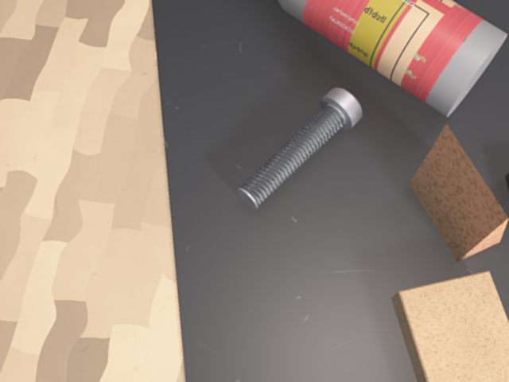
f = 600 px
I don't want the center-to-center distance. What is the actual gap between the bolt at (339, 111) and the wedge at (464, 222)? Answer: Approximately 0.046 m.
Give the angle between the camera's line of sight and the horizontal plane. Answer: Approximately 68 deg.
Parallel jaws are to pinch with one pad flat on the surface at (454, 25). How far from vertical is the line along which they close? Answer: Approximately 2 deg.
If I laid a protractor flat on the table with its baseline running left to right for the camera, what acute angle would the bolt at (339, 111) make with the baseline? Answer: Approximately 46 deg.
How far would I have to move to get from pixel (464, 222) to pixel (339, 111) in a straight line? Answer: Approximately 0.095 m.
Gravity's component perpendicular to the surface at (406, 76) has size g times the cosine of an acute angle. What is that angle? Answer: Approximately 86 deg.
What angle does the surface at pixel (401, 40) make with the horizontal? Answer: Approximately 48 deg.
